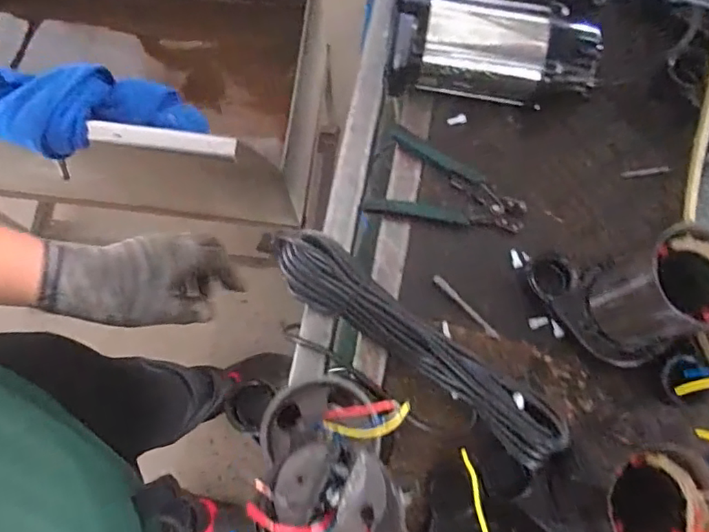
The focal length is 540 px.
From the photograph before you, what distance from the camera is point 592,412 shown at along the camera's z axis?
58.3 centimetres

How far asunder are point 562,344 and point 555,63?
0.312 meters

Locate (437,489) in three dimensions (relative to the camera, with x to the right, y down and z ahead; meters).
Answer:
(0.086, 0.234, 0.552)

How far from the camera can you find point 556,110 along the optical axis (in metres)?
0.673

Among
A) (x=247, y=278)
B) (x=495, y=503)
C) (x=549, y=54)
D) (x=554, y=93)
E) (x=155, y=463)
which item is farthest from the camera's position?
(x=247, y=278)

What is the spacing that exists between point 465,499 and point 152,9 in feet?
3.351

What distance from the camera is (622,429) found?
0.574 meters

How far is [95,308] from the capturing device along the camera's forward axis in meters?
0.453

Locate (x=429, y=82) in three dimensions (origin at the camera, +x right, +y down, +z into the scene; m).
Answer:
(0.089, -0.215, 0.654)

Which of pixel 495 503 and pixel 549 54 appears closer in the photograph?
pixel 495 503

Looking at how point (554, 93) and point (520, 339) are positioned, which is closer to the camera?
point (520, 339)

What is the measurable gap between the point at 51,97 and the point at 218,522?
103.0 cm

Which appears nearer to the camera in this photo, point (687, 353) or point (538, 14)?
point (687, 353)

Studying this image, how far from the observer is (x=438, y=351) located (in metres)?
0.550

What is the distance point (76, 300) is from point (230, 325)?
39.28 inches

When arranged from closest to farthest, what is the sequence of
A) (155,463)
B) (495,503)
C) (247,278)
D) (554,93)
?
1. (495,503)
2. (554,93)
3. (155,463)
4. (247,278)

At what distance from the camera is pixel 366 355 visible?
607mm

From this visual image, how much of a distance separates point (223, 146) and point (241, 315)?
0.933 metres

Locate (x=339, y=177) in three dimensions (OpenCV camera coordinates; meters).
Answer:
(-0.018, -0.106, 0.669)

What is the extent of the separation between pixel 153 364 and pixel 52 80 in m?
0.501

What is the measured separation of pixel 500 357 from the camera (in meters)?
0.591

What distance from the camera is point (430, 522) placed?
0.544m

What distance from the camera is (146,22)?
1098 mm
